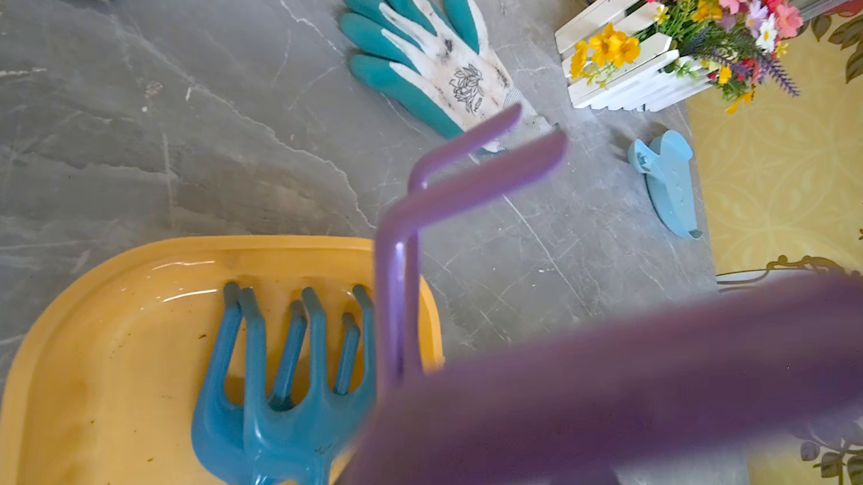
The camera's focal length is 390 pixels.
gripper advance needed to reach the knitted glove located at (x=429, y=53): 28.0 centimeters
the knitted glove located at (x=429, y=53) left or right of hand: left
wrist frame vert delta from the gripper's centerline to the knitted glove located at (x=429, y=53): up 5.4 centimeters
